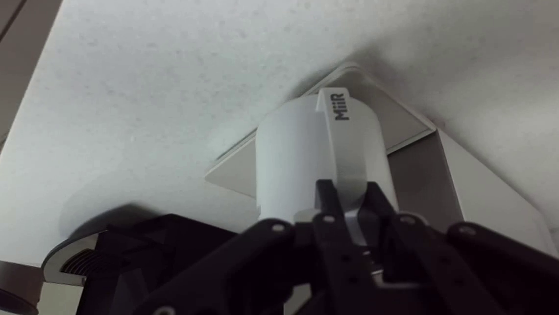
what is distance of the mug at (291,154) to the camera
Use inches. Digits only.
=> 7.8
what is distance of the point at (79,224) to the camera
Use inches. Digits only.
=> 19.0
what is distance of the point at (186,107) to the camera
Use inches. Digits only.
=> 11.2
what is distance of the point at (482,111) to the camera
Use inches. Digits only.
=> 11.2
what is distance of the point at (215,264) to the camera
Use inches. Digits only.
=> 4.0
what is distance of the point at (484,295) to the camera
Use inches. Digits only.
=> 3.2
